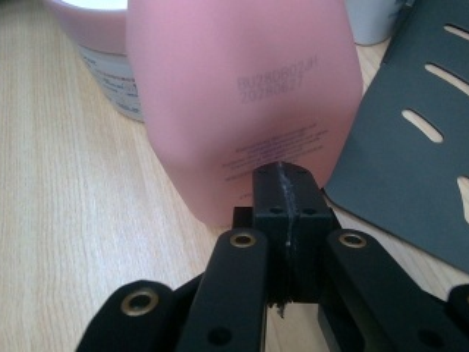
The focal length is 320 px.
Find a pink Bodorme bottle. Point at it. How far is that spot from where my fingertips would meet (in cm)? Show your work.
Where the fingertips would meet: at (272, 194), depth: about 11.2 cm
Pink Bodorme bottle: at (246, 68), depth: about 9.6 cm
Forward = object depth - fingertip depth = 9.6 - 11.2 = -1.6 cm
Right of the fingertips: about -0.9 cm
Down from the fingertips: about -3.9 cm
Distance = sqrt(forward^2 + right^2 + down^2) = sqrt((-1.6)^2 + (-0.9)^2 + (-3.9)^2) = 4.3 cm
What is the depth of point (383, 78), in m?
0.186
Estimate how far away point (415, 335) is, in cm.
4.7
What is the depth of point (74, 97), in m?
0.192
